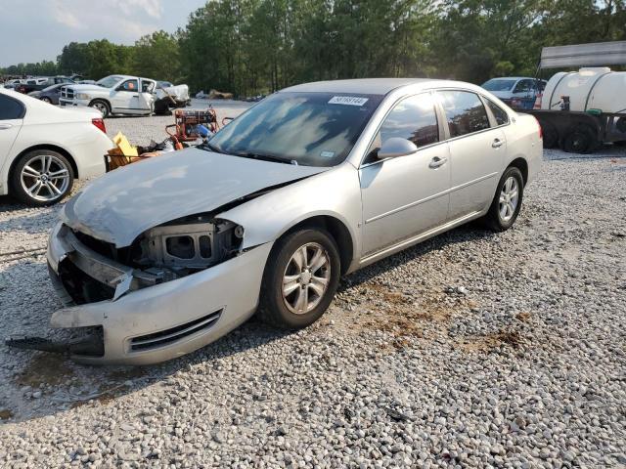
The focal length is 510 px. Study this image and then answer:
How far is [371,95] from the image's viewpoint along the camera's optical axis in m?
4.12

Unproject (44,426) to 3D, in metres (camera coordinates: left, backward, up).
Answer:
(1.36, -2.59, -0.97)

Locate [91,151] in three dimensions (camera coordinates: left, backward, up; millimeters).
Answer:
(2941, -6777, 1097)

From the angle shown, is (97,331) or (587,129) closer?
(97,331)

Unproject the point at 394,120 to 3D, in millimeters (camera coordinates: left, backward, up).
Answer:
(-646, -4035, 901)

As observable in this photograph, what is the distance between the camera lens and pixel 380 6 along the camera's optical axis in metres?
39.7

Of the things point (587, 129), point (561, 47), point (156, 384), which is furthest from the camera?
point (561, 47)

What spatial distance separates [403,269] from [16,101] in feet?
17.1

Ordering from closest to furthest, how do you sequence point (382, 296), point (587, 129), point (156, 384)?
point (156, 384) → point (382, 296) → point (587, 129)

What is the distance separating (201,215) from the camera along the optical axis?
9.90 ft

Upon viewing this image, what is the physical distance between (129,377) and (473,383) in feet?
6.59

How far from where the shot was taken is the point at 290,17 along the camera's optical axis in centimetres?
4988

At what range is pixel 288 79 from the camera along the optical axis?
51.2 m

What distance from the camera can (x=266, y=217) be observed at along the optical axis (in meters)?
3.09

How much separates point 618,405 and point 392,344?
1.30 meters

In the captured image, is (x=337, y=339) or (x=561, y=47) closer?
(x=337, y=339)

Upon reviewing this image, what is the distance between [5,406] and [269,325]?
1562 millimetres

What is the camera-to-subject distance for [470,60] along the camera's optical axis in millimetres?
35344

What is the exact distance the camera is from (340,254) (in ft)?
12.2

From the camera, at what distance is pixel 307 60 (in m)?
42.0

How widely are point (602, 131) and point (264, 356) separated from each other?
10642mm

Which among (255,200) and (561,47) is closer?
(255,200)

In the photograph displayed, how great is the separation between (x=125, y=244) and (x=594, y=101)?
11484 mm
